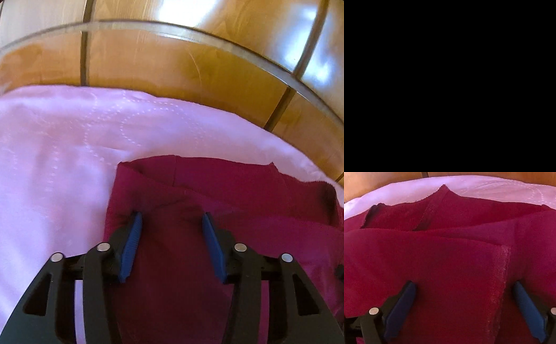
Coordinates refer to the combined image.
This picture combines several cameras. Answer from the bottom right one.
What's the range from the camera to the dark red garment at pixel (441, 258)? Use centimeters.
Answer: Maybe 11.2 centimeters.
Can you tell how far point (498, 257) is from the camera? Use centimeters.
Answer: That's 10.0 centimeters.
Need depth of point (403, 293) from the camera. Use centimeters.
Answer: Estimated at 9.3 centimeters.
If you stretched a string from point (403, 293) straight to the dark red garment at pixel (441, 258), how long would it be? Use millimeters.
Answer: The distance is about 40 millimeters.
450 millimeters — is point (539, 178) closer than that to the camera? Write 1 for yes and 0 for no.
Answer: 1
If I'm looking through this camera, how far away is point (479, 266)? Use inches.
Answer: Roughly 4.0 inches from the viewpoint.
